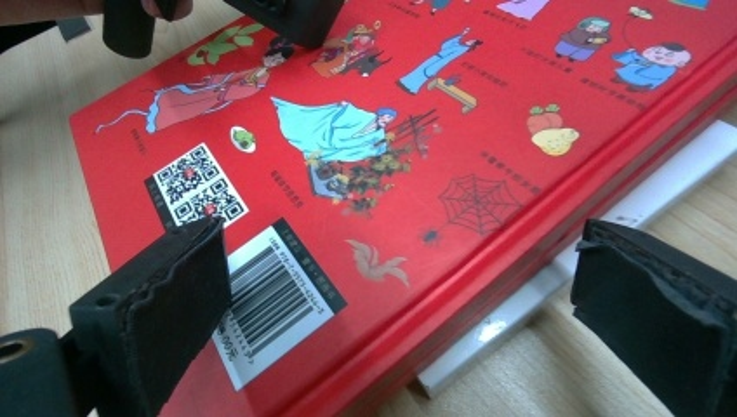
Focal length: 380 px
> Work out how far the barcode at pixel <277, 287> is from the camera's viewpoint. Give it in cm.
10.1cm
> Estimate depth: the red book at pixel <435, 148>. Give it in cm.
11.4cm
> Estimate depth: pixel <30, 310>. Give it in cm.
15.0cm
